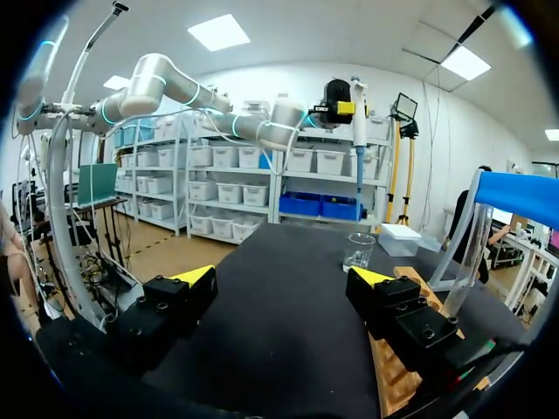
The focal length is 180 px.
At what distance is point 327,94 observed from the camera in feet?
1.205

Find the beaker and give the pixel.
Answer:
(358, 251)

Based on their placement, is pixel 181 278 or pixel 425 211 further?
pixel 425 211

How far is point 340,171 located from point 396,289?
1.801 m

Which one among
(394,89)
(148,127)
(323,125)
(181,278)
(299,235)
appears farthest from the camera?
(148,127)

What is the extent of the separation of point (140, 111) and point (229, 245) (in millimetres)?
2011

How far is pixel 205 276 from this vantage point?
0.094 m

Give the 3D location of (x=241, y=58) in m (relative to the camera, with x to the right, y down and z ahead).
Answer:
(-0.605, -2.127, 2.004)

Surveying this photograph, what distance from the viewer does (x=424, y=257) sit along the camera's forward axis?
0.430m

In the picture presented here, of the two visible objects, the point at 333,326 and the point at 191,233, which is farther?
the point at 191,233

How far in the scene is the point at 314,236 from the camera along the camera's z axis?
62.0 cm

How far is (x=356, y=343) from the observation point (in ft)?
0.599

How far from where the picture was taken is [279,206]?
1917 millimetres

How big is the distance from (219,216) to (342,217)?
1464 millimetres

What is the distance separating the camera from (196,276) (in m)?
0.088

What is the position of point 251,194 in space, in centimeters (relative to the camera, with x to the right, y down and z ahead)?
(-35.6, -11.5, 202.7)

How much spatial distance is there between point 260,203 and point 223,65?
2.288m

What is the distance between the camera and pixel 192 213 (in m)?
2.268
